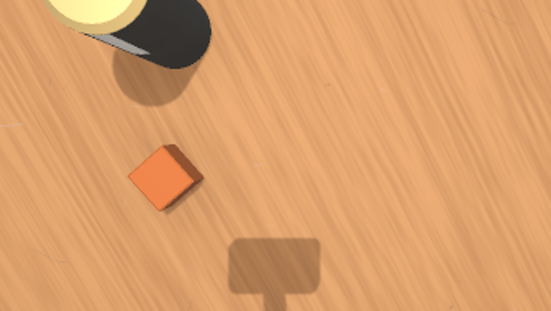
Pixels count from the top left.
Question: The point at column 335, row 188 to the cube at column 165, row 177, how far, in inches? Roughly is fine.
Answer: 5

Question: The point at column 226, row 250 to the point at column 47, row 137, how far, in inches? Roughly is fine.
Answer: 6

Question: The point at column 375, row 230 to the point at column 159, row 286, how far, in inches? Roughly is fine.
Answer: 7

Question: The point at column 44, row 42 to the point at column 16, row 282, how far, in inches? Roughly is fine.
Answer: 7

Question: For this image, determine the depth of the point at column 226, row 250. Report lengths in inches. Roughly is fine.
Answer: 15

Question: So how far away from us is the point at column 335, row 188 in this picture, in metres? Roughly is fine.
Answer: 0.37

